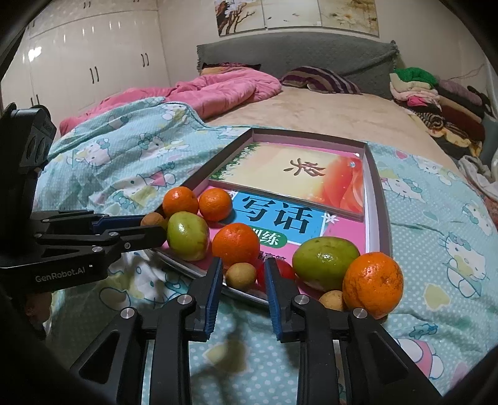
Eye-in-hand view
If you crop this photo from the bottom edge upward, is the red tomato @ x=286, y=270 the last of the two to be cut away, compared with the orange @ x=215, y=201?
no
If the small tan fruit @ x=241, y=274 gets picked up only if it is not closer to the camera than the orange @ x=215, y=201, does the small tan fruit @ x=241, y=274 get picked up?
no
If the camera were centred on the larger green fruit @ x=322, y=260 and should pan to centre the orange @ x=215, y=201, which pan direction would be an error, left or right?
right
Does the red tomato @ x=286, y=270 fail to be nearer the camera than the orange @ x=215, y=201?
no
